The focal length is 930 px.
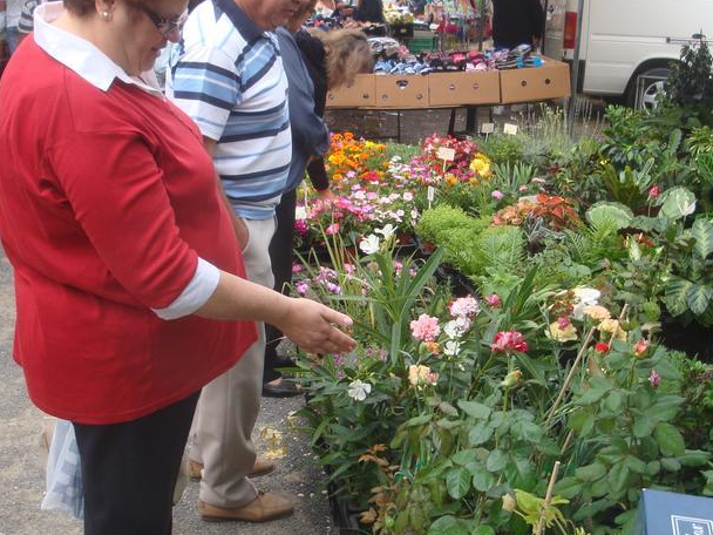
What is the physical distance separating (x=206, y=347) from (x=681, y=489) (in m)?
1.16

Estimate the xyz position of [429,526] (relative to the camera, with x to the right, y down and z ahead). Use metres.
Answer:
(0.18, 0.63, 2.24)

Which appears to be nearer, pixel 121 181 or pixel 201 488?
pixel 121 181

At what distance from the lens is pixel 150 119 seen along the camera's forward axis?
6.18 ft

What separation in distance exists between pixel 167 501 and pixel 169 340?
459mm

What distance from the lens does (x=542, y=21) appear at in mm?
10771

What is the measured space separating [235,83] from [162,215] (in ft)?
3.36

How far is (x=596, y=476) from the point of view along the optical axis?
207 cm

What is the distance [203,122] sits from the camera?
107 inches

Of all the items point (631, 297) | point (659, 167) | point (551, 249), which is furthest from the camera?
point (659, 167)

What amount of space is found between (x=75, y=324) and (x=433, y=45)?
1404 cm

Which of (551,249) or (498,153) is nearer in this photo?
(551,249)

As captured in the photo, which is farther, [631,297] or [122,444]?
[631,297]

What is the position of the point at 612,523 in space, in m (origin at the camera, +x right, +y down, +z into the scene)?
(0.64, 0.64, 2.29)

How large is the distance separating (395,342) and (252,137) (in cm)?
77

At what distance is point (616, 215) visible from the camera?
435 centimetres

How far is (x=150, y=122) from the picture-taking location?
6.14ft

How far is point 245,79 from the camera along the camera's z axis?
2.77 m

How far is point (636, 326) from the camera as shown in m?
2.84

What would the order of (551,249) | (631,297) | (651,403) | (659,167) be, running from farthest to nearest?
(659,167) → (551,249) → (631,297) → (651,403)

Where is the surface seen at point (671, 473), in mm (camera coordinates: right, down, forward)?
(753, 492, 2186)

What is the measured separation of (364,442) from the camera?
115 inches

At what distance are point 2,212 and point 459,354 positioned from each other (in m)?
1.36
